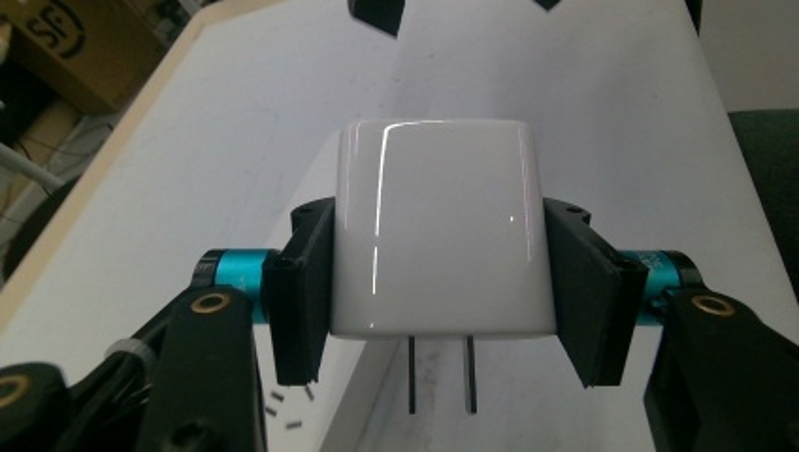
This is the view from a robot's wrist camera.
Query: Tell me the width of the white rounded-rectangle USB wall charger in the real world. Measure in millimetres.
Result: 48
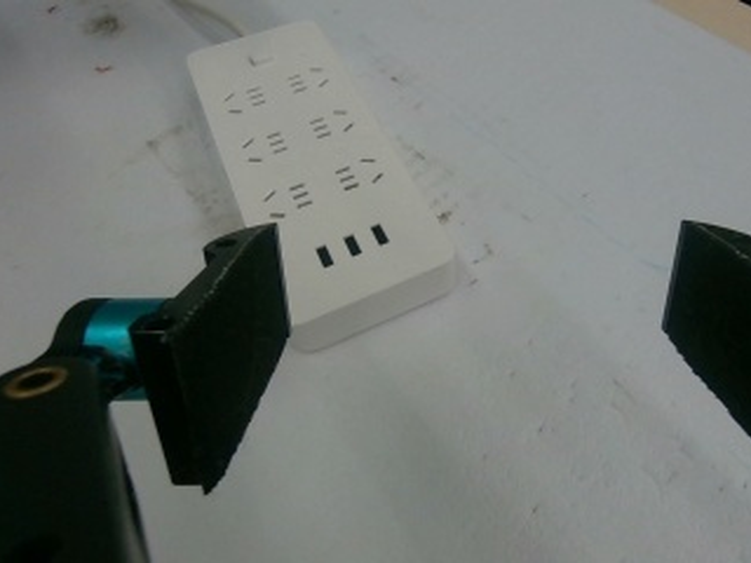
Query: Tell me the width of the white power strip in the real world. Measure in millimetres.
Result: 83
